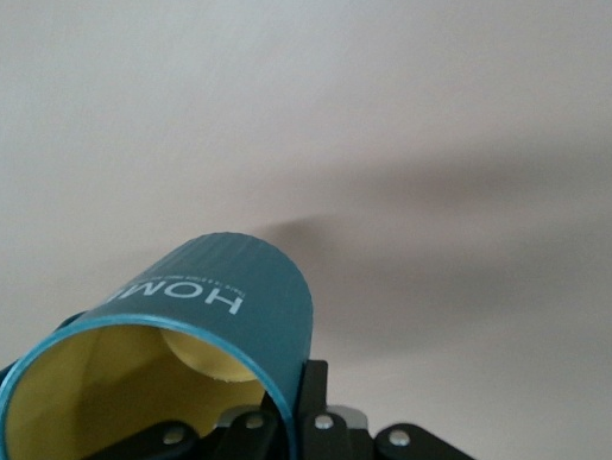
1. Tell me if the cup at (207, 302) is nearer to the camera than 200 millimeters.
yes
2. Estimate how far from the lens the spot at (182, 333) is.
205 millimeters
3. If I'm looking through this camera, how far away is the spot at (417, 271)?
280 millimeters
